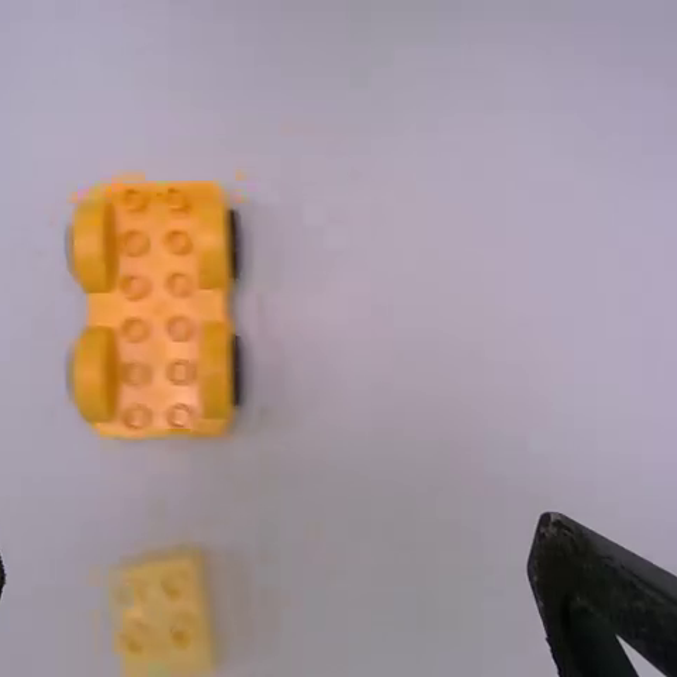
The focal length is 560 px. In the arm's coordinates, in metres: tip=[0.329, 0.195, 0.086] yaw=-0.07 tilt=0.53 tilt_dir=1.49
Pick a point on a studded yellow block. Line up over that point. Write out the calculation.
Studded yellow block: at (150, 246)
Where the gripper would land: (263, 456)
Error right in the image ≈ -0.040 m
Error up in the image ≈ 0.078 m
Image right, in the arm's axes = (cos(yaw), sin(yaw)) = (cos(-0.07), sin(-0.07)) = (0.998, -0.070)
Image up, in the arm's axes = (-sin(yaw), cos(yaw)) = (0.070, 0.998)
Move = error right · image right + error up · image up = -0.040 · (0.998, -0.070) + 0.078 · (0.070, 0.998) = (-0.034, 0.081) m
Target = tip + move = (0.329, 0.195) + (-0.034, 0.081) = (0.295, 0.276) m
Distance to move = √((-0.034)² + 0.081²) = 0.088 m
Already lined up (within 0.02 m)? 0.088 ≥ 0.02, so no
